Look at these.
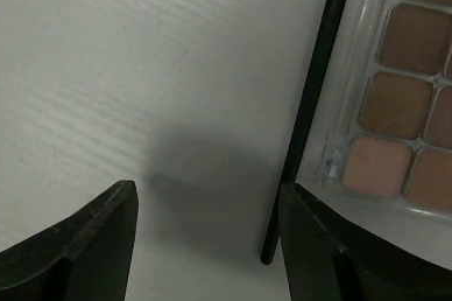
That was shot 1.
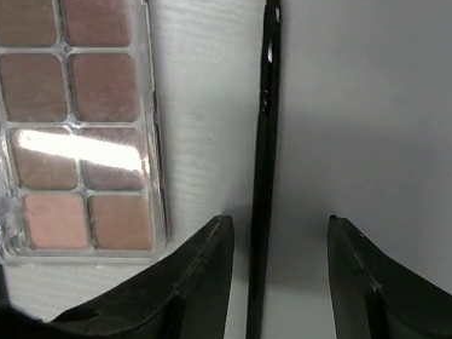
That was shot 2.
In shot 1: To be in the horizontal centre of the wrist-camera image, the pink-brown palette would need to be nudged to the left.
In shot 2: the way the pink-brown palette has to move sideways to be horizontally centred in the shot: right.
